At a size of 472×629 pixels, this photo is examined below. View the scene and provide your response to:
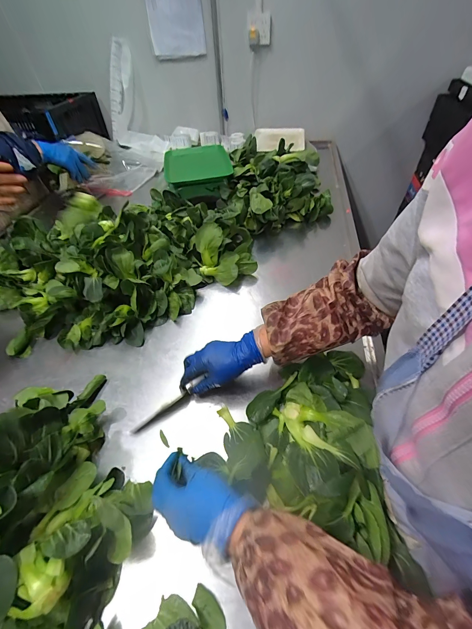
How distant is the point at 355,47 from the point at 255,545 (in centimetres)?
171.3

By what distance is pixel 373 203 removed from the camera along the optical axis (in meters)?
1.464

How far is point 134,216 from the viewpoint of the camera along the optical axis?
63.9 centimetres

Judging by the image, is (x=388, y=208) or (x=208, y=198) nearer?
(x=208, y=198)

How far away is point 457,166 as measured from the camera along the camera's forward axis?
0.729 ft

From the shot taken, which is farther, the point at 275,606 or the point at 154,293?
the point at 154,293

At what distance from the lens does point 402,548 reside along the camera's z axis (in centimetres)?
30.6

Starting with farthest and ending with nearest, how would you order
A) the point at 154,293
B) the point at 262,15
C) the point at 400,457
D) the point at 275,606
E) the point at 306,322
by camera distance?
the point at 262,15
the point at 154,293
the point at 306,322
the point at 400,457
the point at 275,606

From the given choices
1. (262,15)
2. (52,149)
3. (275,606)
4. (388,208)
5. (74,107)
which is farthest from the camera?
(388,208)

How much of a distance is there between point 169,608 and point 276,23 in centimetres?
161.3

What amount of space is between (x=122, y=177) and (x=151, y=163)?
0.193m

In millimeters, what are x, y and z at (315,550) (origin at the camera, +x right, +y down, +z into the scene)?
(68, 202, 239)

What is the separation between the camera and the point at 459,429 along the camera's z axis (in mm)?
185

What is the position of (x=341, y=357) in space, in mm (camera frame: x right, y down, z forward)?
(188, 76, 498)

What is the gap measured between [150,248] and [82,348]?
10.24 inches

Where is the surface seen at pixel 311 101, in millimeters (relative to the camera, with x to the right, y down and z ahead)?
(342, -962, 1261)

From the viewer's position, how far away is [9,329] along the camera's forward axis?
2.117 feet

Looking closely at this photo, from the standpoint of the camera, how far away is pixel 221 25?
3.350ft

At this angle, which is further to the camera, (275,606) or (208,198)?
(208,198)

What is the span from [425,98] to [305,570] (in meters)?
1.704

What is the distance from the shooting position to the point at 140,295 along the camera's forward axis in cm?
57.9

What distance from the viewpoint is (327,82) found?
1.240 metres

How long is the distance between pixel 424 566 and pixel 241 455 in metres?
0.228
